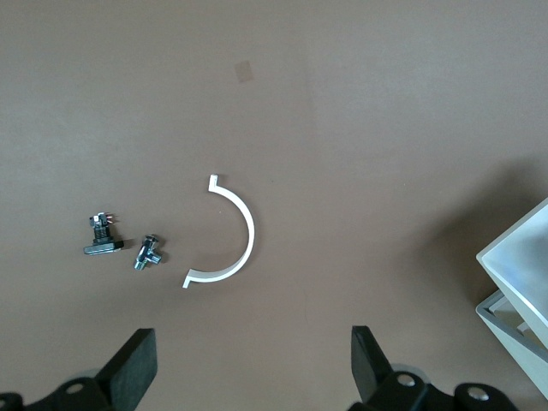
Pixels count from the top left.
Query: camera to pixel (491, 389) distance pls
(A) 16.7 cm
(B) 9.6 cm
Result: (B)
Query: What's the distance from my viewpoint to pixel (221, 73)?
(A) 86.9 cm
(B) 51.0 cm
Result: (B)
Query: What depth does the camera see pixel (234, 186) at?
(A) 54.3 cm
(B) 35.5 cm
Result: (A)
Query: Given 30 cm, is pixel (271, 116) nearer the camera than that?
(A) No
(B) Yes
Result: (A)
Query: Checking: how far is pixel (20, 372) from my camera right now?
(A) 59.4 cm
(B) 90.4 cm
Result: (A)
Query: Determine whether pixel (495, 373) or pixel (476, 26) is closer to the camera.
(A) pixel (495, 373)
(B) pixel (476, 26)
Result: (B)
